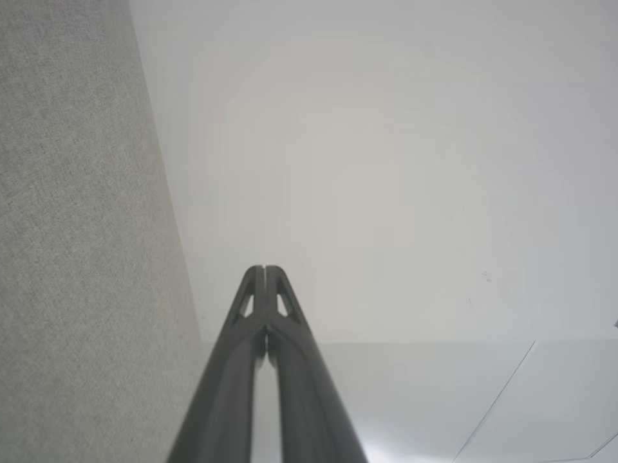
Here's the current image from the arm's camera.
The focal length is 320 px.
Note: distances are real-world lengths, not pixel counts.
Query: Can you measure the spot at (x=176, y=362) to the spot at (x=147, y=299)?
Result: Around 130 mm
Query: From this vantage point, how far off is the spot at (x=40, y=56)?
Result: Around 155 mm
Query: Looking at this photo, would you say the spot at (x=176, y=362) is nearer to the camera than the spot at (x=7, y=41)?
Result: No
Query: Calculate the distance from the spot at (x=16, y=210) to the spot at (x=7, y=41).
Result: Around 86 mm
